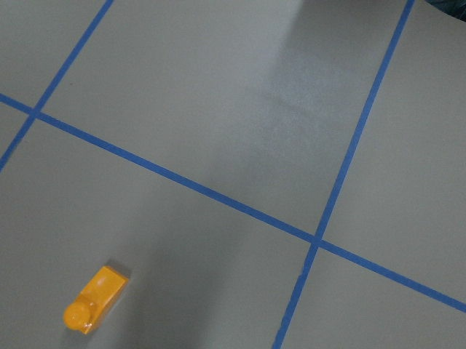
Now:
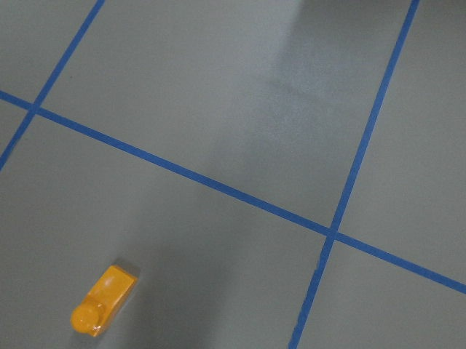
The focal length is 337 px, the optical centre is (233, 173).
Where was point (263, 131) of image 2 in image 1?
[253, 141]
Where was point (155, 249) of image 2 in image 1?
[147, 251]
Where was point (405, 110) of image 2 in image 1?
[389, 125]
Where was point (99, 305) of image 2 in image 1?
[91, 304]
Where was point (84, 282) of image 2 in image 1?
[78, 281]
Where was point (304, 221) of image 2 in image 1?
[290, 228]
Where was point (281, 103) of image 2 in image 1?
[271, 115]
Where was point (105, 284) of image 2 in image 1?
[98, 284]
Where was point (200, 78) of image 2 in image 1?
[195, 88]
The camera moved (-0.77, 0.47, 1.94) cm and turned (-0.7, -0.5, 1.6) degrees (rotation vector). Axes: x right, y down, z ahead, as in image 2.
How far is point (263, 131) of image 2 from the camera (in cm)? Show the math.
Match in image 1: (253, 141)
Lens distortion: small
Corrected for the turn = (253, 141) rotated by (0.7, 0.5, -1.6) degrees = (255, 136)
Shift in x = 255 - 263 = -8 px, too small to triangulate
Estimated depth: about 42.7 cm
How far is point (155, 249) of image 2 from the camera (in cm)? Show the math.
Match in image 1: (147, 251)
Lens distortion: small
Corrected for the turn = (147, 251) rotated by (0.7, 0.5, -1.6) degrees = (153, 249)
Shift in x = 153 - 155 = -2 px, too small to triangulate
Estimated depth: about 38.9 cm
